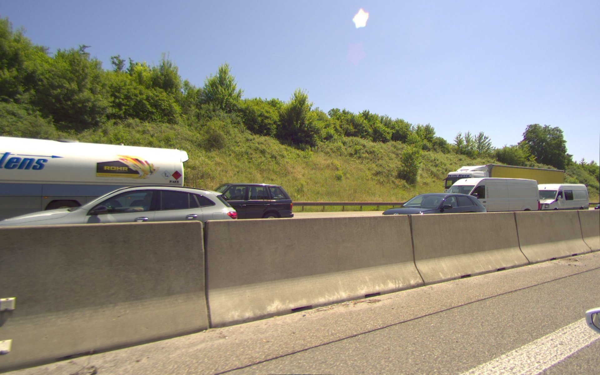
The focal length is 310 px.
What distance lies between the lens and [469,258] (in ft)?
19.7

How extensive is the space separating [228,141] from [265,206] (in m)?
22.4

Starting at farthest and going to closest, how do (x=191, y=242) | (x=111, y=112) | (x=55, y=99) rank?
(x=111, y=112), (x=55, y=99), (x=191, y=242)

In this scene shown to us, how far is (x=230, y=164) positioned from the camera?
2947 cm

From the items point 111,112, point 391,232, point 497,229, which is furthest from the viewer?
point 111,112

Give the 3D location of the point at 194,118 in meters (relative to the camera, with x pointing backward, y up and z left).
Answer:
(-33.82, 7.53, 11.86)

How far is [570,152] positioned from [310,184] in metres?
79.4

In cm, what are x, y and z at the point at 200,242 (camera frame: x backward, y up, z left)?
(-356, -58, 118)

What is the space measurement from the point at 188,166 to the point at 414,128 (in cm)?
4915

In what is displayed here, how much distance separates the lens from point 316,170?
113 ft

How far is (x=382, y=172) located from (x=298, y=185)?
13.8 metres

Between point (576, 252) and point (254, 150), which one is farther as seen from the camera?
point (254, 150)

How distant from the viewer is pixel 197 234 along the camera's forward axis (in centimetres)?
355

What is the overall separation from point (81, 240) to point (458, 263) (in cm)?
586

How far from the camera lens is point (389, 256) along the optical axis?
16.4 feet

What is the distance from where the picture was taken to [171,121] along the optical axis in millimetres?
32667

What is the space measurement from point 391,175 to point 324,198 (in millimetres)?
15564

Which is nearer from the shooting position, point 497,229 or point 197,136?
point 497,229

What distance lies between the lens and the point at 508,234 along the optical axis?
6966 millimetres

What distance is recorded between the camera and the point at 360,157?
41.1 metres

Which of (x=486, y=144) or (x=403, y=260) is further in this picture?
(x=486, y=144)

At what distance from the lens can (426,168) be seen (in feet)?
150

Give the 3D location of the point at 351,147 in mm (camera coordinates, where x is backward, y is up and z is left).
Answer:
(-41839, 5453, -6705)
